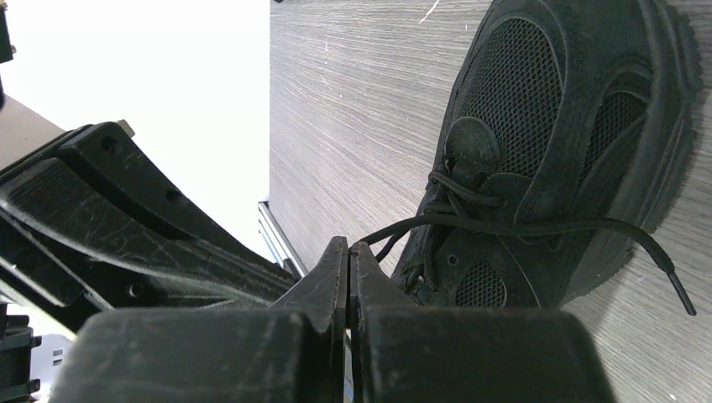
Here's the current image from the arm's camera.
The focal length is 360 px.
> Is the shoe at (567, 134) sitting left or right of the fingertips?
right
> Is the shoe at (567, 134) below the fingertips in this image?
no
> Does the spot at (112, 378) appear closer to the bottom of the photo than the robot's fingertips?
yes
